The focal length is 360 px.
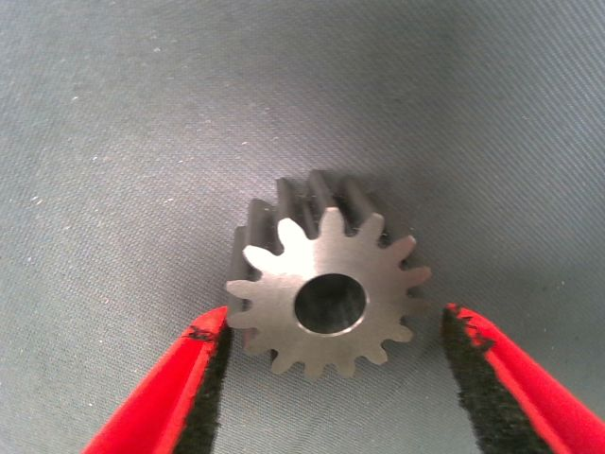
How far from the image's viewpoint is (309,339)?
7.8 cm

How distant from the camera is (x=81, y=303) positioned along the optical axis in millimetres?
101

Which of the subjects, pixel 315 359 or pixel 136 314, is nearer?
pixel 315 359

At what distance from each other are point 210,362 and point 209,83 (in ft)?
0.198

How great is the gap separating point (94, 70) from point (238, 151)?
1.40 inches

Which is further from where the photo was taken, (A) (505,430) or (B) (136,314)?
(B) (136,314)

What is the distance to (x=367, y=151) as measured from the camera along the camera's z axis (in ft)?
0.303

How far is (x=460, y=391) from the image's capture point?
3.25 inches

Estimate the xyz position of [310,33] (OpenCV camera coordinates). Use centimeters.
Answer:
(0.0, -4.2, 8.0)

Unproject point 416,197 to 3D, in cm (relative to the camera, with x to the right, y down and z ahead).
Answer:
(2.9, -0.7, 9.8)

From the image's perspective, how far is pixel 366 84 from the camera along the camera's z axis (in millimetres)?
86

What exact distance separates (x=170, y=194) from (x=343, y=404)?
9.5cm

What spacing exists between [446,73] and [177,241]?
0.264 ft

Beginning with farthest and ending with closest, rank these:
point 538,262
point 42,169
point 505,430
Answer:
1. point 538,262
2. point 42,169
3. point 505,430

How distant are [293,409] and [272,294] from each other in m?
0.075

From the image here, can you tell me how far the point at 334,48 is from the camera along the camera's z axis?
0.082 m

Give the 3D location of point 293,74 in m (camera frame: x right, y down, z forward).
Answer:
(-0.003, -0.034, 0.083)

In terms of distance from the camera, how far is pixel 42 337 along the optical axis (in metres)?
0.103

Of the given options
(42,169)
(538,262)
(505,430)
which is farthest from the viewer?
(538,262)

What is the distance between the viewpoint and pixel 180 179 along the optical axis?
9.0cm

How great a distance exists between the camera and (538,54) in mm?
87

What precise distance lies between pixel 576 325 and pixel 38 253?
6.61 inches
